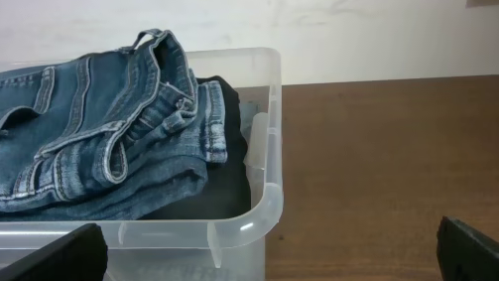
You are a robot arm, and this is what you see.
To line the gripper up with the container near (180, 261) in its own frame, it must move 3 inches down.
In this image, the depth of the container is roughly 7 inches.
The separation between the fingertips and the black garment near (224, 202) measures 5 inches.
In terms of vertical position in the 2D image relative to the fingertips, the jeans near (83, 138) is further up.
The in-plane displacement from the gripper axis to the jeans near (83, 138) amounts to 5 inches left and 1 inch down.
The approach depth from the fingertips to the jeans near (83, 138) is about 5 inches.
